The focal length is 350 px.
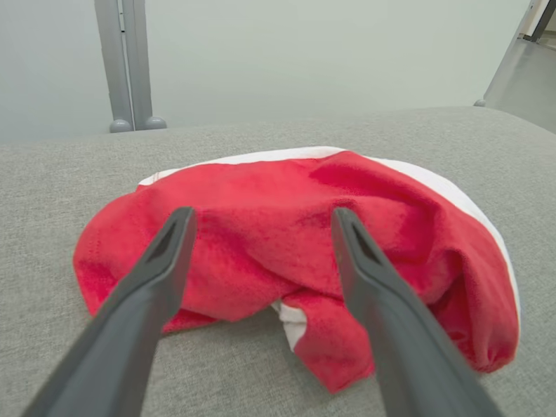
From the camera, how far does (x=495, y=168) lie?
0.396 m

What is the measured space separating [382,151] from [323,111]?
0.479 meters

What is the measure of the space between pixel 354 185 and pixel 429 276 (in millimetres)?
54

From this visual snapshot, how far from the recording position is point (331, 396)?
174 millimetres

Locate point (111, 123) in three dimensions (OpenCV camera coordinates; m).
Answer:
(-0.313, -0.160, 0.624)

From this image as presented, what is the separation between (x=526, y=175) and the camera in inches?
15.59

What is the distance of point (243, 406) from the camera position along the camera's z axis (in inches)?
6.38

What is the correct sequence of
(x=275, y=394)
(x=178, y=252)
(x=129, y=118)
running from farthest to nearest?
(x=129, y=118)
(x=275, y=394)
(x=178, y=252)

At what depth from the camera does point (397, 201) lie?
153 millimetres

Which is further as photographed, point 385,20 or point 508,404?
point 385,20

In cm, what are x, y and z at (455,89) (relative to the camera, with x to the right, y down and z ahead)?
(49.2, -33.2, 97.8)

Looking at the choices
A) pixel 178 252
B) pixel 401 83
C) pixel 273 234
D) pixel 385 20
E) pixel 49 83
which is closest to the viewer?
pixel 178 252

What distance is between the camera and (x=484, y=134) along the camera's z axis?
48.0cm

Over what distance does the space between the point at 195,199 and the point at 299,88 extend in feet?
2.111

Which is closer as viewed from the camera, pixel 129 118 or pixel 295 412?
pixel 295 412

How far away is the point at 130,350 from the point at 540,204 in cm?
40.6

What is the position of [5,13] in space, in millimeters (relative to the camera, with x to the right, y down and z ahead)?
(-398, -287, 456)

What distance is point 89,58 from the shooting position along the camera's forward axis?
0.542 m

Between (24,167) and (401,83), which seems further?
(401,83)

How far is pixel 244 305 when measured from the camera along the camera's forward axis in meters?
0.158

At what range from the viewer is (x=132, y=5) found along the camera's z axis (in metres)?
0.524

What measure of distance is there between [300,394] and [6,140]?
2.158 feet

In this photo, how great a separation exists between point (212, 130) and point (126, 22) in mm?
312
